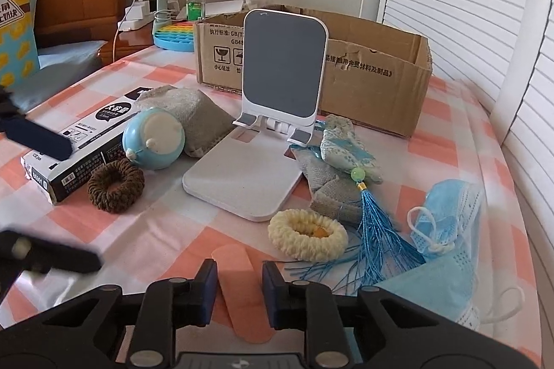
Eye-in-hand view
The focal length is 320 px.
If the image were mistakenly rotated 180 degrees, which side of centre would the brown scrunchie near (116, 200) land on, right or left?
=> Right
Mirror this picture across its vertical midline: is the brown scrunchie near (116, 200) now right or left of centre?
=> Right
